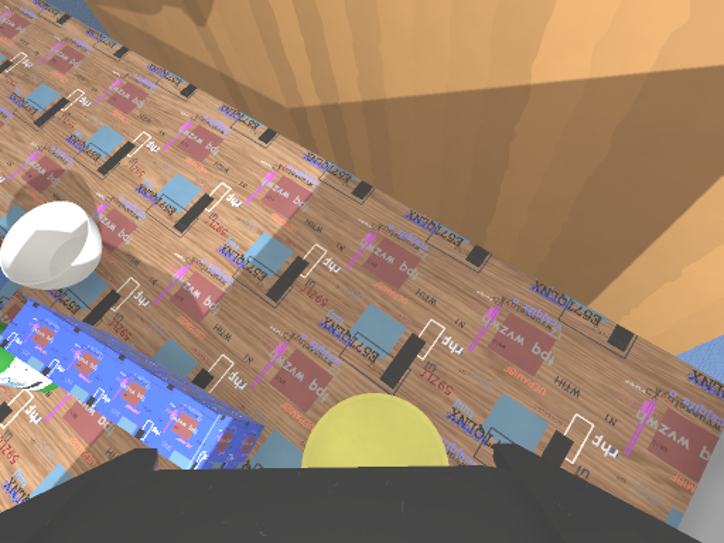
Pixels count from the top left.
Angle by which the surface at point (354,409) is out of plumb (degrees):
67°
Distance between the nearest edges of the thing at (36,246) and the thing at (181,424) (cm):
6 cm
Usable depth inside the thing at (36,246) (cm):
5 cm
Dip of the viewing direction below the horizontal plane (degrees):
65°
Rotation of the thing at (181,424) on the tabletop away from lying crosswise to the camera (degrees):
28°
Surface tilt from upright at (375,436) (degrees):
90°
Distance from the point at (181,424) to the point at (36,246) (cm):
35 cm
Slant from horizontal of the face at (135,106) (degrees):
0°
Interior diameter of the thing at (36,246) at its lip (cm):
10 cm
